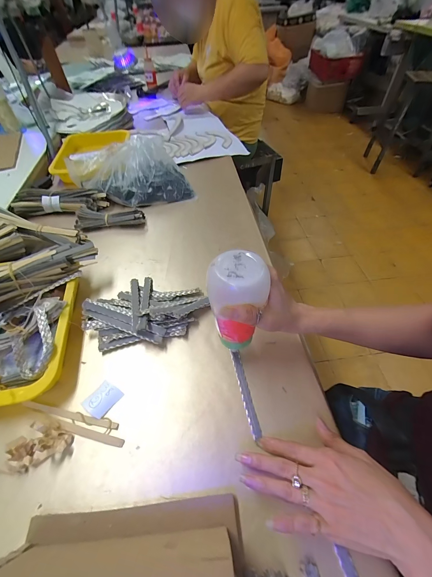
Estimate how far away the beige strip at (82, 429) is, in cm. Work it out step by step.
Edges: (52, 417), (124, 440)
True size ≈ 9.3 cm
Apparent size = sqrt((124 - 52)^2 + (440 - 417)^2) = 76 px
Focal length ≈ 260 px
Distance = focal length * true size / apparent size = 260 * 9.3 / 76 = 31.8 cm
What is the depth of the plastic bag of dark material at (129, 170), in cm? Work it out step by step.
Edges: (69, 173), (183, 174)
True size ≈ 27.5 cm
Apparent size = sqrt((183 - 69)^2 + (174 - 173)^2) = 114 px
Distance = focal length * true size / apparent size = 260 * 27.5 / 114 = 62.7 cm
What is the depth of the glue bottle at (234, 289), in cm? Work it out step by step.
Edges: (238, 249), (238, 350)
True size ≈ 11.6 cm
Apparent size = 350 - 249 = 101 px
Distance = focal length * true size / apparent size = 260 * 11.6 / 101 = 29.9 cm
